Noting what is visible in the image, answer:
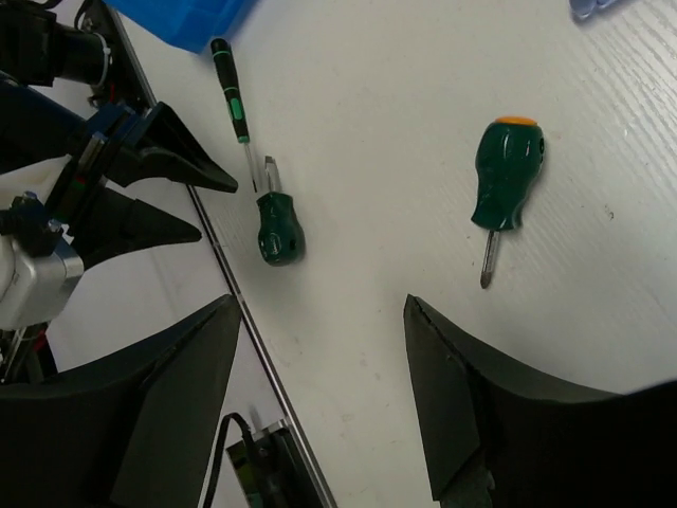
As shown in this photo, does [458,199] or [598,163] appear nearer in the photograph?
[598,163]

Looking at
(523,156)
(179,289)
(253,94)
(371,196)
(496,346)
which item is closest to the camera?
(523,156)

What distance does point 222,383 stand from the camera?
130mm

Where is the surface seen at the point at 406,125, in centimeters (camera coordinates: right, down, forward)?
(4.6, -9.2, 28.2)

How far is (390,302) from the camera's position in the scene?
302mm

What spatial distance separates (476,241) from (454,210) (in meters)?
0.025

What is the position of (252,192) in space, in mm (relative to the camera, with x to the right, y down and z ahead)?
(-81, -64, 389)

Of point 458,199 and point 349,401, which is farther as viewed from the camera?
point 349,401

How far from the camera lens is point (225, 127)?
40.6cm

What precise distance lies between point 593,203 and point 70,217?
0.282 meters

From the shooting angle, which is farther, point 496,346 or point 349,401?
point 349,401

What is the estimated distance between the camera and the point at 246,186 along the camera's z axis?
1.293 feet

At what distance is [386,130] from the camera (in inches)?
11.48

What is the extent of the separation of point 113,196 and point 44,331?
0.718 metres

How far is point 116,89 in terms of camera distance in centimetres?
52.5

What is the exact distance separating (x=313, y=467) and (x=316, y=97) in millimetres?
319

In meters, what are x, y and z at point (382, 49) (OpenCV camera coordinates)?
(0.031, -0.148, 0.289)

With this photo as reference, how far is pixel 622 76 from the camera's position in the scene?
20.4cm

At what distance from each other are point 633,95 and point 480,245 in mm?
107

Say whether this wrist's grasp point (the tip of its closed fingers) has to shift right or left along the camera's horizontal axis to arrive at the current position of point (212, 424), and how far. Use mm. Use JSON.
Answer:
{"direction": "left", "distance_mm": 31}

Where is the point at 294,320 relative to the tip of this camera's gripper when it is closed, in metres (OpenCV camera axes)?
(-0.033, 0.036, 0.219)

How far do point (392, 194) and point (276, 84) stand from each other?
0.507 feet

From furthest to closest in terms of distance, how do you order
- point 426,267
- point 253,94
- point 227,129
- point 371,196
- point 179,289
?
1. point 179,289
2. point 227,129
3. point 253,94
4. point 371,196
5. point 426,267

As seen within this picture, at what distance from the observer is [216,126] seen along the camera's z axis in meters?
0.416

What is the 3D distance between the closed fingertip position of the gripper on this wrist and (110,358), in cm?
7.4

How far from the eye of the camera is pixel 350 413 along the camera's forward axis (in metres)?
0.336

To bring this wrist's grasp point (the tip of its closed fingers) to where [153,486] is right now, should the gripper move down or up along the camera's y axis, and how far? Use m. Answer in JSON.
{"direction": "down", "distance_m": 0.029}
